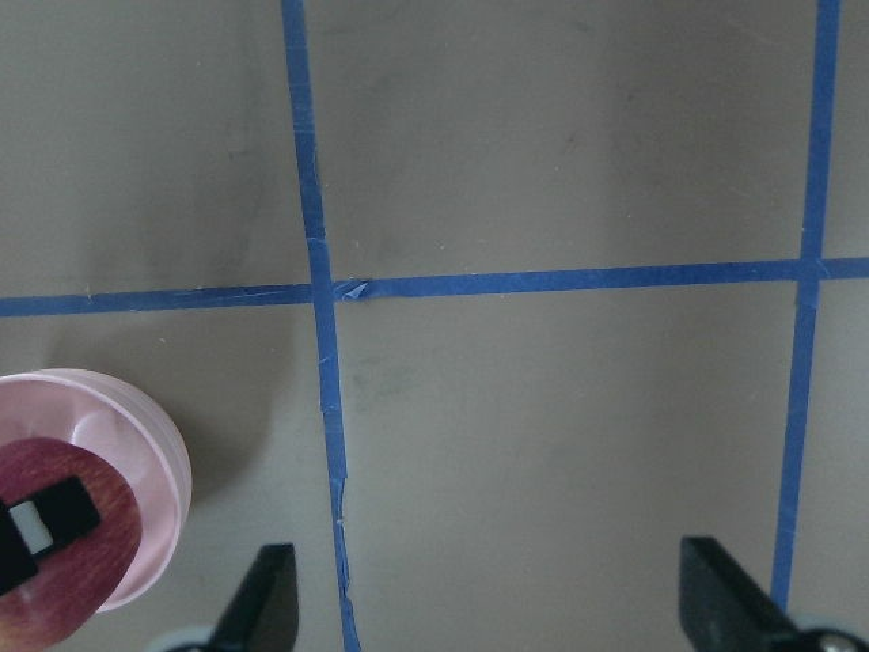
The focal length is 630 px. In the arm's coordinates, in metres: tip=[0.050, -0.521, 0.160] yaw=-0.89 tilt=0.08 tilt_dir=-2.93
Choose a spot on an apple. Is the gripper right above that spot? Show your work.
Apple: pixel (44, 610)
Where the gripper would land: (474, 389)
Offset right in the picture: about -0.155 m
Offset up in the picture: about -0.050 m
Picture right, in the arm's axes = (cos(yaw), sin(yaw)) = (cos(-0.89), sin(-0.89)) = (0.629, -0.777)
Picture up, in the arm's axes = (-sin(yaw), cos(yaw)) = (0.777, 0.629)
Move = offset right * picture right + offset up * picture up = -0.155 * (0.629, -0.777) + (-0.050) * (0.777, 0.629) = (-0.136, 0.089) m
Target = tip + move = (0.050, -0.521) + (-0.136, 0.089) = (-0.086, -0.432) m
Length of the move = sqrt((-0.136)^2 + 0.089^2) = 0.163 m
Lined up (within 0.02 m)? 0.163 >= 0.02, so no
